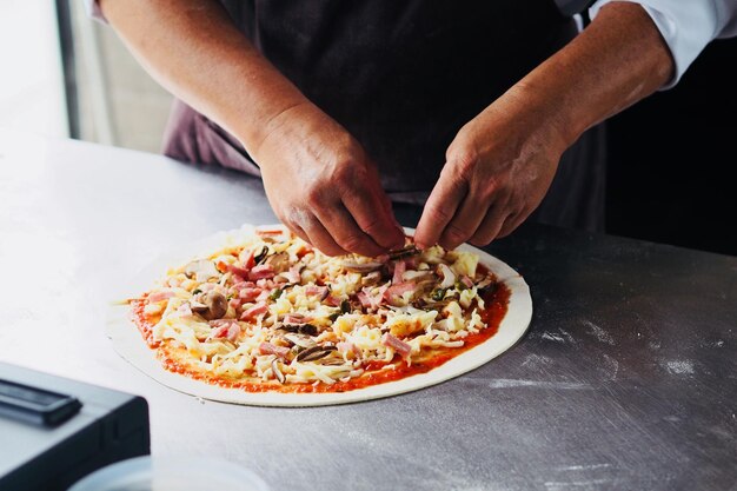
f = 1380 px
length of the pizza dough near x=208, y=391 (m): 0.31
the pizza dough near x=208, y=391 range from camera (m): 0.99
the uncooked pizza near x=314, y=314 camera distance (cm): 108
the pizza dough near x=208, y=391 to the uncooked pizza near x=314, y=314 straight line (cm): 13
